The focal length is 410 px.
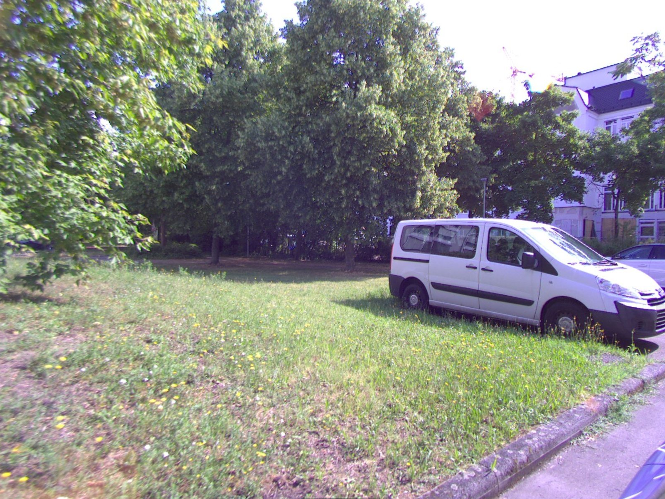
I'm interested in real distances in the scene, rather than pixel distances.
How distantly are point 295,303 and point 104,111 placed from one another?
478 cm

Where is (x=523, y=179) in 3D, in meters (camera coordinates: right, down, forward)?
(10.00, -3.54, 21.41)

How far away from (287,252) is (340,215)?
15786 mm

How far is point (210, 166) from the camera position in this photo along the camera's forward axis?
1819 cm

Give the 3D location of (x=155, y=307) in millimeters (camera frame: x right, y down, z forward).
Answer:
(-2316, 733, 5456)

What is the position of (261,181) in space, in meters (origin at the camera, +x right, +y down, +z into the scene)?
(-3.06, -2.84, 17.91)

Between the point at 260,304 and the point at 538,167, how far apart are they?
1889 cm

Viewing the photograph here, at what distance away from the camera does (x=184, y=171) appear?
20.8 metres

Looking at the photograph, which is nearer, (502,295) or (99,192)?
(502,295)

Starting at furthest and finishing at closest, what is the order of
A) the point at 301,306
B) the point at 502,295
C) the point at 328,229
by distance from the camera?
the point at 328,229 → the point at 301,306 → the point at 502,295

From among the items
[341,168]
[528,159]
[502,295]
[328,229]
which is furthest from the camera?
[528,159]

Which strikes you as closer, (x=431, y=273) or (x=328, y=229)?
(x=431, y=273)

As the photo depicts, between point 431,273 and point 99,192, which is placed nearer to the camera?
point 431,273

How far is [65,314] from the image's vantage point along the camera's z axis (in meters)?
4.36

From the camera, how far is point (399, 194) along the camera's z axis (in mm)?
15448

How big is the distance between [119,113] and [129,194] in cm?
1901

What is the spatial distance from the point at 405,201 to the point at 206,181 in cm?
889

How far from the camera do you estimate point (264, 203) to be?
17143 millimetres

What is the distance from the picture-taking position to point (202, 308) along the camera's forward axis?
18.6ft

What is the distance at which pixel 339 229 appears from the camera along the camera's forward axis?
16229 millimetres

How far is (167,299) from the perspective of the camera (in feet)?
20.3

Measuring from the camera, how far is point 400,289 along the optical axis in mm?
8632

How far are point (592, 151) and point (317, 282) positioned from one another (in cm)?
1526
